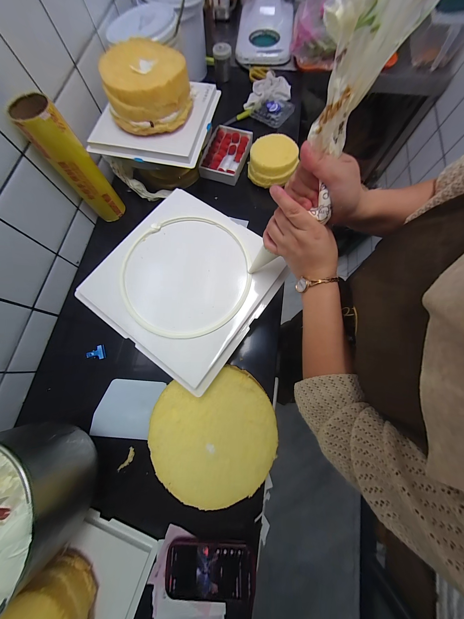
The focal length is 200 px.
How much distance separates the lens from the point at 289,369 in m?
1.079

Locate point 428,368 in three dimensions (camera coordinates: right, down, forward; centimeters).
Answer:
(15.6, 4.6, 15.8)

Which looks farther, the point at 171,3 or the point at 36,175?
the point at 171,3

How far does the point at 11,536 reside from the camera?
240 millimetres

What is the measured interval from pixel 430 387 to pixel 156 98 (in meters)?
0.668

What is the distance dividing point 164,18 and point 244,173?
0.456 metres

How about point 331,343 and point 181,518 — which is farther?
point 181,518

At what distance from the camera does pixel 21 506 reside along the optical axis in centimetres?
25.4

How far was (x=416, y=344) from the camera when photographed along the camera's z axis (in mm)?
186

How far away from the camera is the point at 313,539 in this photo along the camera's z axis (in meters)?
0.934

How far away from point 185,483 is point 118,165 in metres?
0.831

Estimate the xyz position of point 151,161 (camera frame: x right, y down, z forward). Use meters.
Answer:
(-0.204, -0.379, 0.509)

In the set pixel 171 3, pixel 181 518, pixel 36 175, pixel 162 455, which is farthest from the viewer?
pixel 171 3

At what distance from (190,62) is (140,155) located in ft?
2.095

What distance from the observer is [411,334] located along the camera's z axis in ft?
0.633

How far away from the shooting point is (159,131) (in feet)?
1.608

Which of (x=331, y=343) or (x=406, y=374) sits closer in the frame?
(x=406, y=374)

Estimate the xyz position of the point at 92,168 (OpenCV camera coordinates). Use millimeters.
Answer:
(-359, -362, 512)

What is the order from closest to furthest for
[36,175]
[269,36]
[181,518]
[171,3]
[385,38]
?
[385,38], [181,518], [36,175], [171,3], [269,36]

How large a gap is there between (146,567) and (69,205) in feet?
2.798

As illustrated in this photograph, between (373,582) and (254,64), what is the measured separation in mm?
2226

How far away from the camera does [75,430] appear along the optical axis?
1.279 ft

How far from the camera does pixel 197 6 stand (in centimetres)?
64.6
